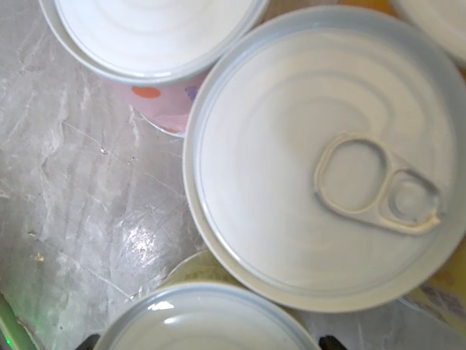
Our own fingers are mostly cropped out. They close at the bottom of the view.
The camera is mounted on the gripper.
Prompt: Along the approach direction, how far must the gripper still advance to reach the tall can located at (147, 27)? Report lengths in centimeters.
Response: about 2.5 centimetres

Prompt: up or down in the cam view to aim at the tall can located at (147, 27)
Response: up

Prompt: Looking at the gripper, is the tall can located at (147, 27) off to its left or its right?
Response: left

